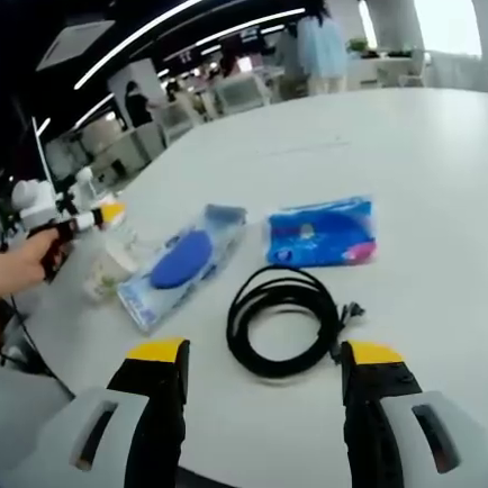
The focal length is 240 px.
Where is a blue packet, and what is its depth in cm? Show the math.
Pixel: (321, 231)
Endpoints: (267, 236), (373, 229)
Span in the image = √((373 − 267)² + (236 − 229)²) = 106 px
Physical span ≈ 12.8 cm
Depth = focal length × physical span ÷ span in the image = 240 × 12.8 ÷ 106 = 29.0 cm
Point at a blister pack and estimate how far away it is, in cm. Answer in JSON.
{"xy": [179, 263], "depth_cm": 31.7}
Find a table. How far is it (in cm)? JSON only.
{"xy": [452, 174], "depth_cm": 29.2}
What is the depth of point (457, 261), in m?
0.193
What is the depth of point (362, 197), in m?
0.323
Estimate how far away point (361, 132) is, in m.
0.497
